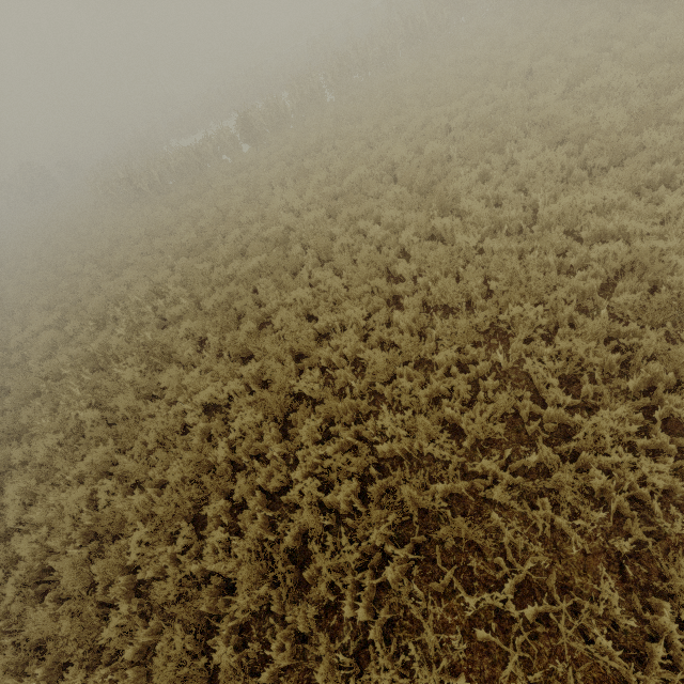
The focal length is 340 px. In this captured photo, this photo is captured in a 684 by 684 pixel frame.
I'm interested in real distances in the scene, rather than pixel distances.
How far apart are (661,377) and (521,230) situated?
4.03 meters

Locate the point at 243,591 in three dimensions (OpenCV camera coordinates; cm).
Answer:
(-121, 305, 418)

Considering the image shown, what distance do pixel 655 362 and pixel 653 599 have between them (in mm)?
2595

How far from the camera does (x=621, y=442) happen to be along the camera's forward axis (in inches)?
156

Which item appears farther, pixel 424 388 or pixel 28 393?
pixel 28 393

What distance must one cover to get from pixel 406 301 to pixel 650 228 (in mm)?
3981

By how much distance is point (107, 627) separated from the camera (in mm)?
4984

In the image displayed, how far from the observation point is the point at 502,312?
5512 millimetres

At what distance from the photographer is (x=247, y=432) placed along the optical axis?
6031 mm

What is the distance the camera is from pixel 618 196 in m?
6.16

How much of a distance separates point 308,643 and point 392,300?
5664 mm

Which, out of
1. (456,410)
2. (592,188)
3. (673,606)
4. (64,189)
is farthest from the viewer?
(64,189)

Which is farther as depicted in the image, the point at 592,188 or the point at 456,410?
the point at 592,188

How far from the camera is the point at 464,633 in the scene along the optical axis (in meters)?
3.60

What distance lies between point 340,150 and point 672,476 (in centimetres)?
1336

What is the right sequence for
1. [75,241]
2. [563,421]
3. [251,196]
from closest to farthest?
[563,421] → [251,196] → [75,241]

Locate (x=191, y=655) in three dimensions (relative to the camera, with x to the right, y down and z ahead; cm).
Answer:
(-183, 383, 417)

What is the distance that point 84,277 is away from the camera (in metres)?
14.3

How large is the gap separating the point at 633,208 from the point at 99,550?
36.5 ft

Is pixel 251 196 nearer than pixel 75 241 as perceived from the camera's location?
Yes

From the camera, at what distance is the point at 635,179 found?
621cm

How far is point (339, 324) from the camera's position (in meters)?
7.31

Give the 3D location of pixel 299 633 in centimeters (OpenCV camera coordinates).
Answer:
(-51, 353, 414)
